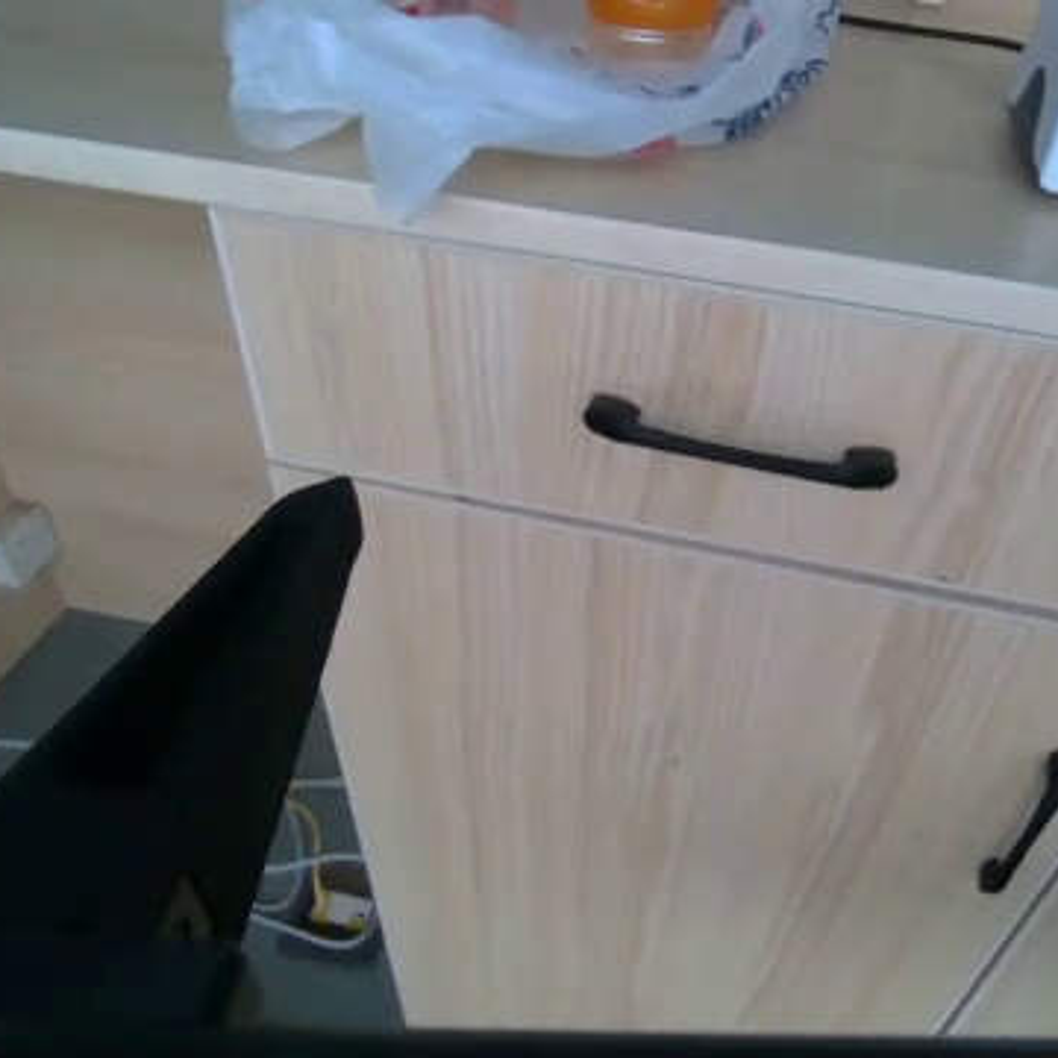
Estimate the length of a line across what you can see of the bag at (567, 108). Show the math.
True size ≈ 23.7 cm
Opposite edges: (233, 108), (780, 108)
Apparent size = 780 − 233 = 547 px
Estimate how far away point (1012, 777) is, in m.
0.540
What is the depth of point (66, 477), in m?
1.239
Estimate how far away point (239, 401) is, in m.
1.093
